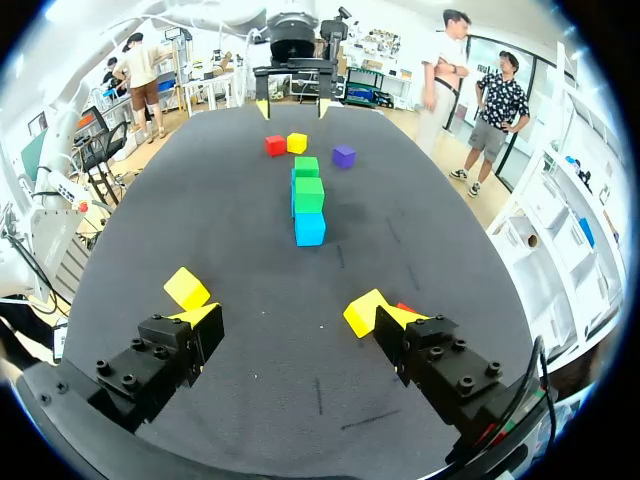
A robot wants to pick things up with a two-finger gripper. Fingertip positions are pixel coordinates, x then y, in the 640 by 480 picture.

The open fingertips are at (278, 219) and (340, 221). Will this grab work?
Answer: Yes

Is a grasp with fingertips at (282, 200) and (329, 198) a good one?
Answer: Yes

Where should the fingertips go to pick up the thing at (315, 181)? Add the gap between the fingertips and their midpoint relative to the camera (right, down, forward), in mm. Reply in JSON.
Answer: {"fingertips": [[285, 213], [330, 212]], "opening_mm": 51, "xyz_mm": [1, -24, 239]}

